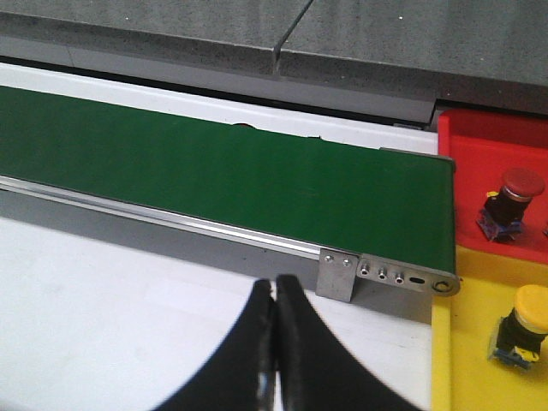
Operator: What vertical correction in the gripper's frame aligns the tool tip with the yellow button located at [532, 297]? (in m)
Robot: Down: 0.109 metres.
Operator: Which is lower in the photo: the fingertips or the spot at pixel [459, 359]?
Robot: The spot at pixel [459, 359].
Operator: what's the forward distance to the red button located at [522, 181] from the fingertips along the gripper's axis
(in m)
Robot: 0.285 metres.
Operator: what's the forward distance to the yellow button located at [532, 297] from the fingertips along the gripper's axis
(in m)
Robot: 0.170 metres.
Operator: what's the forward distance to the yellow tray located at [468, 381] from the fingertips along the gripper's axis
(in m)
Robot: 0.171 metres.
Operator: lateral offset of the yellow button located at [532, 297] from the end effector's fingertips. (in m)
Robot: Right: 0.187 metres.
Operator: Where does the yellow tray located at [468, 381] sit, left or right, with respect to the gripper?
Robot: Right.
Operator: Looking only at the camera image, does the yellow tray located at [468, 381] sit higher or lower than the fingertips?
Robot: Lower.
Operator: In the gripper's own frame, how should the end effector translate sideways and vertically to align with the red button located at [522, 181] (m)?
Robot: Right: 0.232 metres / down: 0.058 metres.
